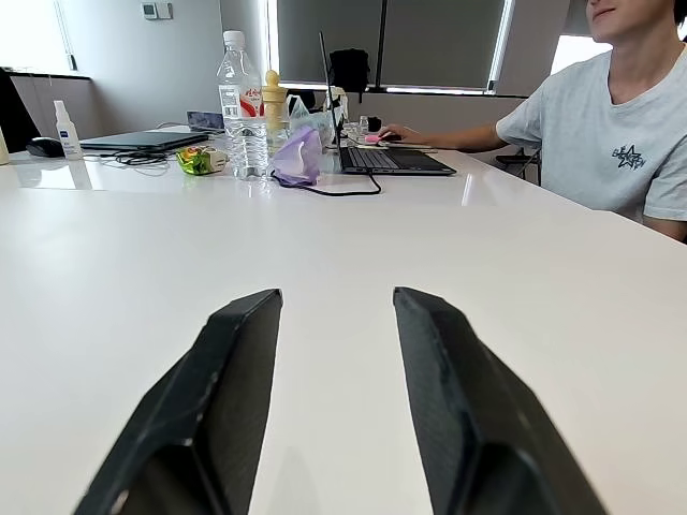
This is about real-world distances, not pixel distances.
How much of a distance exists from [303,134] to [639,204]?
2.399ft

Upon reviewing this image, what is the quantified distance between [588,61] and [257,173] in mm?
822

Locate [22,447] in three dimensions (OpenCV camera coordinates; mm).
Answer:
(-144, 77, 143)

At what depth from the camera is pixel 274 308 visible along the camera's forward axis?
92 millimetres

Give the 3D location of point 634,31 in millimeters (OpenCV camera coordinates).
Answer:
(564, -472, 606)

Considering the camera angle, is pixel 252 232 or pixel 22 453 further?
pixel 252 232

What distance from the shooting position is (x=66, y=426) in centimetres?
15.4

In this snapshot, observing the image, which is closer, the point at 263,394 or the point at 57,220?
the point at 263,394

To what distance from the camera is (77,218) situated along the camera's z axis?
403 millimetres

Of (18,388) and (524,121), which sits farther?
(524,121)

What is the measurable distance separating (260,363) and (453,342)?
0.045 meters

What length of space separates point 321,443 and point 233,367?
0.109m

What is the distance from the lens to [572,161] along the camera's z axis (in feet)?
2.593

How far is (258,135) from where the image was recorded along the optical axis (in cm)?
57.2

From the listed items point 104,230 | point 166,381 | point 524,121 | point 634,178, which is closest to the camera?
point 166,381

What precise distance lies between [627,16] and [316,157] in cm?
64.8

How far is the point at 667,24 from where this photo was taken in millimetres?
584

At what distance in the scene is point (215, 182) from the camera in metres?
0.594

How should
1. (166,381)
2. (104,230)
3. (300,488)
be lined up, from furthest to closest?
(104,230) > (300,488) > (166,381)

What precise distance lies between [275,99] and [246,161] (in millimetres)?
257

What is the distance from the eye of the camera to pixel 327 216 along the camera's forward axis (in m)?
0.456

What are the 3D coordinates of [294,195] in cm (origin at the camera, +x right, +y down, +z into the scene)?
(-7.9, -13.7, 54.9)

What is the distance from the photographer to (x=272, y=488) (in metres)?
0.135
